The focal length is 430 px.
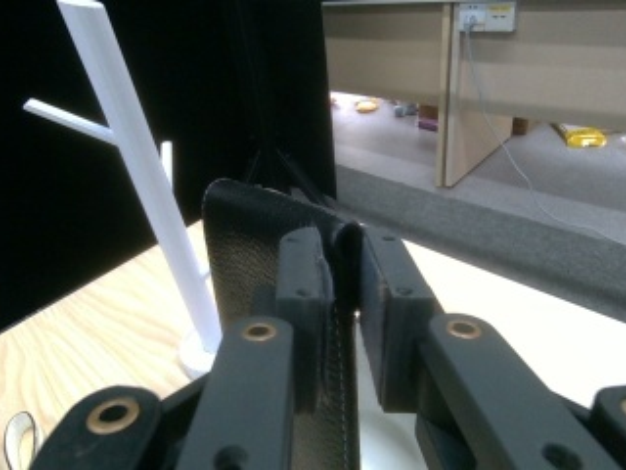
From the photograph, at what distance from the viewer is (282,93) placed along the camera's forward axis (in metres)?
1.39

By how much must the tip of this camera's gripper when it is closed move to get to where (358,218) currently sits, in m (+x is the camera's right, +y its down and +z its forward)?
(0.179, -0.073, 1.613)

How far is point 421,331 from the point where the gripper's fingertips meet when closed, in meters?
0.04

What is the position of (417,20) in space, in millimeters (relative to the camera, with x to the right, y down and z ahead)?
(374, -768, 1530)

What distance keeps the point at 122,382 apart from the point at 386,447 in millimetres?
206

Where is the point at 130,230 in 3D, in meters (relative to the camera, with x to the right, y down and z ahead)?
(-0.494, -0.013, 1.130)

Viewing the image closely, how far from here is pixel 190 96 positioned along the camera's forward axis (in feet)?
3.99

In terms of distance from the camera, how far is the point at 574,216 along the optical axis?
156.4cm

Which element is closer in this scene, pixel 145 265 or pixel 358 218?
pixel 145 265

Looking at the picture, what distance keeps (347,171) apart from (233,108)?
2.719 feet

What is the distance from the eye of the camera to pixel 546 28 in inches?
50.59

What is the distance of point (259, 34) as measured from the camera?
1281 mm

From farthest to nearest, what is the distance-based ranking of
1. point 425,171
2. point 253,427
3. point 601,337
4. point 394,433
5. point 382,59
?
point 425,171 > point 382,59 > point 601,337 > point 394,433 > point 253,427

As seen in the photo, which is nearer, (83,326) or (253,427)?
(253,427)

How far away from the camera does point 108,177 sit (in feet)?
3.41

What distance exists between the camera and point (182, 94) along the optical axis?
1194mm

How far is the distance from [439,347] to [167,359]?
12.56 inches

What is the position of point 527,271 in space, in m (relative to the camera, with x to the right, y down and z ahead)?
(0.691, 0.117, 1.395)

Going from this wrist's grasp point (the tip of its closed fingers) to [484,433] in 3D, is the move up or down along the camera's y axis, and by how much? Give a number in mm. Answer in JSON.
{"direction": "down", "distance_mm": 19}

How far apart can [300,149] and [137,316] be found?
1.18 m

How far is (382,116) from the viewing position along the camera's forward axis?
100.76 inches

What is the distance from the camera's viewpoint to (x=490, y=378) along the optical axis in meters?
0.06

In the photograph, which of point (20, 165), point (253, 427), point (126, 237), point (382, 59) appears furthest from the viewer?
point (382, 59)

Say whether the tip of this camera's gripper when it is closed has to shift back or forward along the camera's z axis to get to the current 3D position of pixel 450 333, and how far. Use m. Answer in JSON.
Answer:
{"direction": "back", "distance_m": 0.041}

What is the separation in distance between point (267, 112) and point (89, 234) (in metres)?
0.69

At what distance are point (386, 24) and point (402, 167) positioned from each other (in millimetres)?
643

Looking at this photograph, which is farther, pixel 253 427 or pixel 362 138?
pixel 362 138
